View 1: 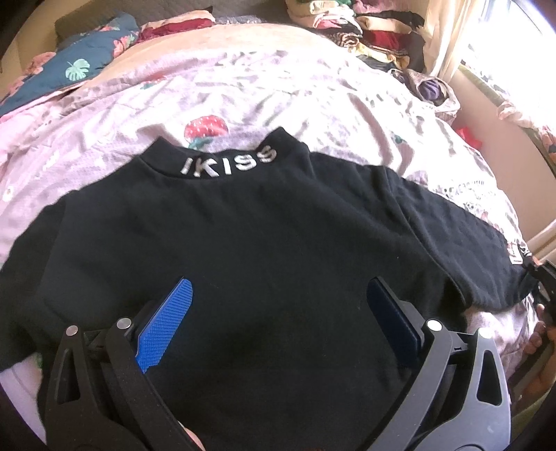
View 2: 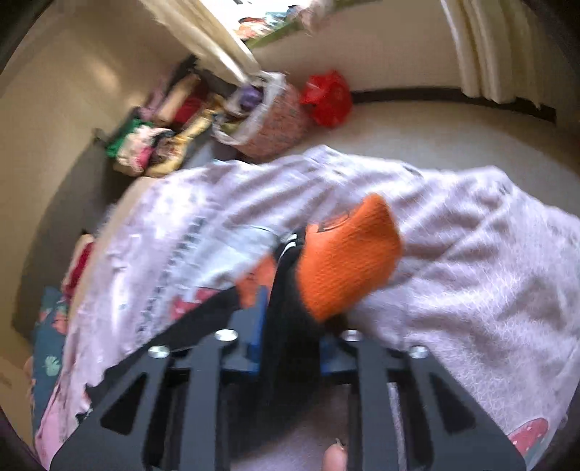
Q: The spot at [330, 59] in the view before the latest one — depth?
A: The camera is 42.4 centimetres from the spot at [330, 59] in the view before the latest one.
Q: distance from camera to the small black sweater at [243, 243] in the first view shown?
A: That's 15.5 centimetres.
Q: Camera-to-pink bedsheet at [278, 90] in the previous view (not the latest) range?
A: It's roughly 31.4 centimetres from the lens.
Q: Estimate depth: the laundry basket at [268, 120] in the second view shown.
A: 108.6 centimetres or so.
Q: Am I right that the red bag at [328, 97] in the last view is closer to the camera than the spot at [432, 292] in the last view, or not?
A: No.
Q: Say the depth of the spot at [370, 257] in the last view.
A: Around 8.4 centimetres.
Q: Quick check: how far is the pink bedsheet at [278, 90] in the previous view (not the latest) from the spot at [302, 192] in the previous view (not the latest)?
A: Around 23.6 centimetres.
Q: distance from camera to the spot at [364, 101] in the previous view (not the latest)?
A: Approximately 32.9 centimetres.
